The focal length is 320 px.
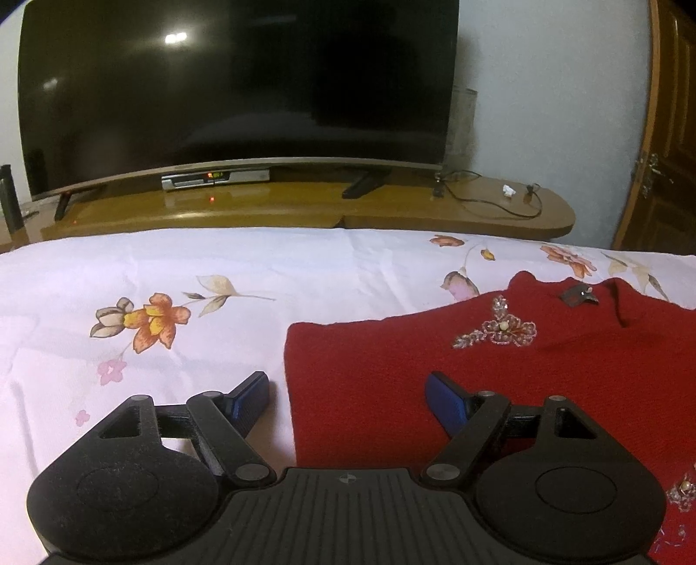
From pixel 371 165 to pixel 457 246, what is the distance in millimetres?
459

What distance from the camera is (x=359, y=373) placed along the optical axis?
0.155 m

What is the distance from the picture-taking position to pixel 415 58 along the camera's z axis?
52.5 centimetres

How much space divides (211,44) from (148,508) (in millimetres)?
746

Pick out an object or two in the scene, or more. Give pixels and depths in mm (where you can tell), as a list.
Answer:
- low wooden TV stand (305, 209): 575 mm
- small dark label (579, 296): 223 mm
- set-top box (215, 178): 646 mm
- bedsheet (183, 270): 233 mm
- black cable (491, 203)
- large dark television (235, 87): 539 mm

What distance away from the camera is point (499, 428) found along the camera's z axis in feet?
0.271

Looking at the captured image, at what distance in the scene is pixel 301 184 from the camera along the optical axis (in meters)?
0.667

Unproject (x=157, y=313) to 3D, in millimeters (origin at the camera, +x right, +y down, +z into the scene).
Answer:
(-127, 9, 190)

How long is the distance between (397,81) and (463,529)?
71.3 centimetres

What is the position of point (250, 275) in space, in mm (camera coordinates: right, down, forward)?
(-72, -17, 232)

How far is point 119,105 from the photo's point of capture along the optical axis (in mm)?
508

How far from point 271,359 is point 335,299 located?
6.4 cm

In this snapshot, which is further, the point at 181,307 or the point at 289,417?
the point at 181,307

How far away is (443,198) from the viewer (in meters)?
0.667

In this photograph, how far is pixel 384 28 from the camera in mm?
484

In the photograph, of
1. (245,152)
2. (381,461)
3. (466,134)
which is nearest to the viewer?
(381,461)

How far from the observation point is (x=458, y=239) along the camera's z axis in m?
0.307

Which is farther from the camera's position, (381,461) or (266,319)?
(266,319)
